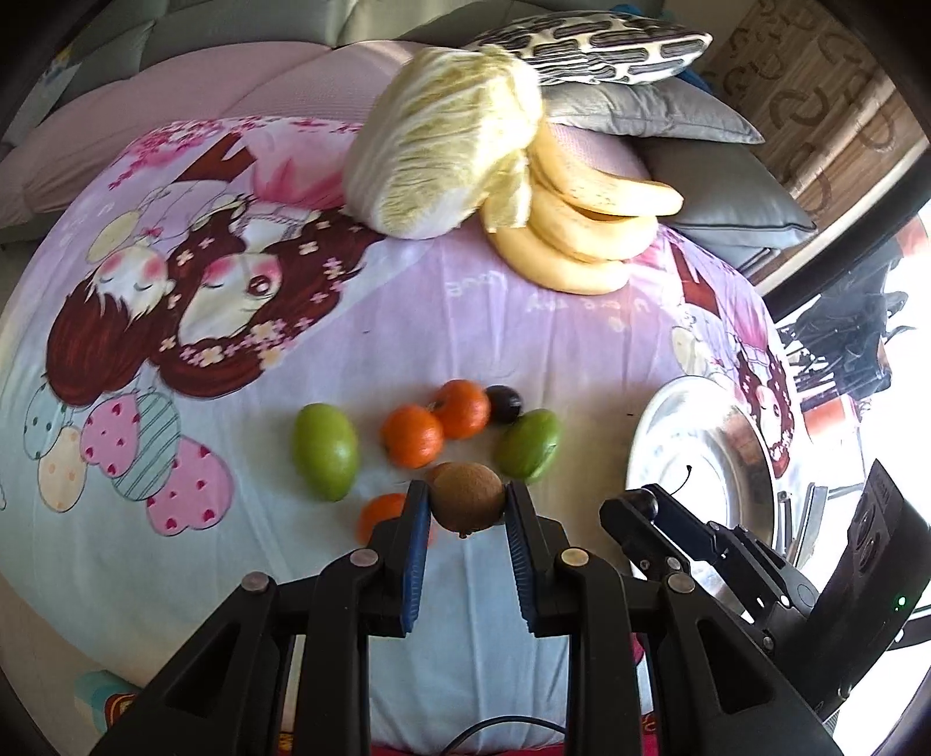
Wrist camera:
The brown kiwi width? Report lengths in metres.
Approximately 0.024 m
How much distance lies between the cartoon-print sheet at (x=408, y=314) and the brown kiwi at (x=467, y=498), point to point? Report lengths in metres.
Approximately 0.170 m
